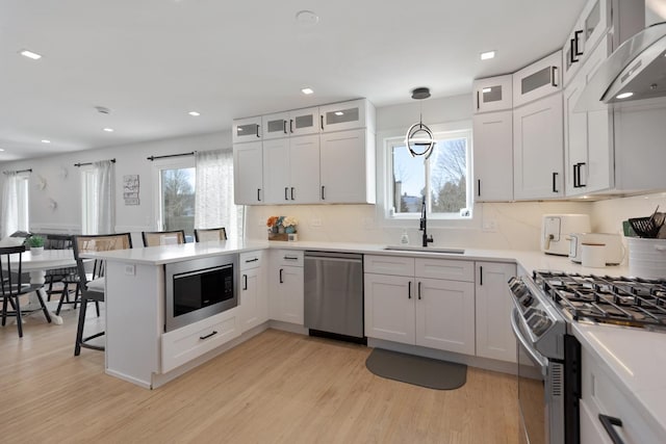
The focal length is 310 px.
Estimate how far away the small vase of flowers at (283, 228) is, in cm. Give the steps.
Endpoints: (267, 228), (297, 228)
Actual size ≈ 37.0 cm
Size in pixels = 297 − 267 = 30 px
Depth = focal length × actual size ÷ size in pixels = 310 × 37.0 ÷ 30 = 382.3 cm
